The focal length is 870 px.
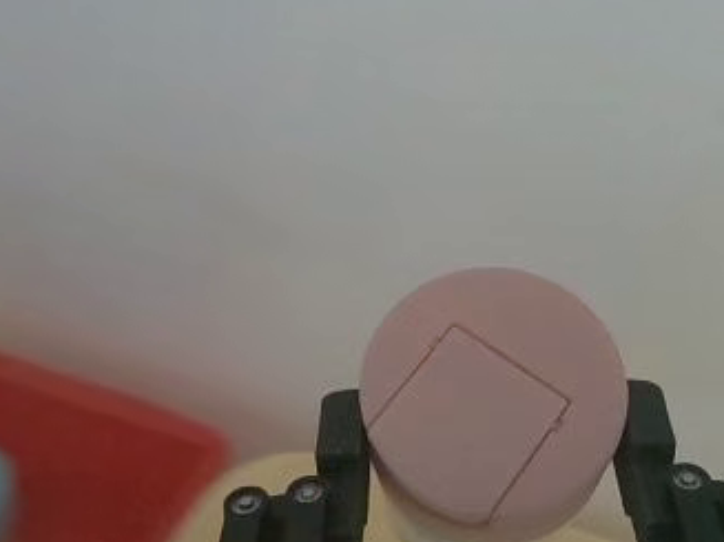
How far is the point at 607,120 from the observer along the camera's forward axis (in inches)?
12.58

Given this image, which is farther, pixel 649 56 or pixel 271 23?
pixel 271 23

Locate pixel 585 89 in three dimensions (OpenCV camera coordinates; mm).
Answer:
(83, -67, 315)

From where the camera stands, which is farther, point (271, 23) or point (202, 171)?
point (202, 171)

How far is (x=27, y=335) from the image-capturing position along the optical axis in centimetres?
49.2

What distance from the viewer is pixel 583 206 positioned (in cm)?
34.3

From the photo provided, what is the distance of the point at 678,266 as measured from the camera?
342 mm

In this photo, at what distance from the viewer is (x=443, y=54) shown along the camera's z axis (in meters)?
0.33

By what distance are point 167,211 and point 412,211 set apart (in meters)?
0.12

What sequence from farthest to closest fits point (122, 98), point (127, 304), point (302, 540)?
point (127, 304) > point (122, 98) > point (302, 540)

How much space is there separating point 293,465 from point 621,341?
0.16m

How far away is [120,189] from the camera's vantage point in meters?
0.42

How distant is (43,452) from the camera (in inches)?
17.26

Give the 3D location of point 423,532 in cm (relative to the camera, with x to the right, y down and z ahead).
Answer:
(1.2, 4.9, 16.5)

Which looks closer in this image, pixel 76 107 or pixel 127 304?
pixel 76 107

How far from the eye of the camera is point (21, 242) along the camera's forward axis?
18.06 inches

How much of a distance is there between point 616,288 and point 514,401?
0.21 m

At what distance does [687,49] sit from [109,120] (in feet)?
0.82

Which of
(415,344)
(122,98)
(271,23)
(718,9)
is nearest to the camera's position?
(415,344)

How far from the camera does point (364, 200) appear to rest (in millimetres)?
376

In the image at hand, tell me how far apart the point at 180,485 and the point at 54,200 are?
0.493 ft

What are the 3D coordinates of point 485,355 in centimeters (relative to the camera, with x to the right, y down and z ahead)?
(2.4, 1.6, 16.5)
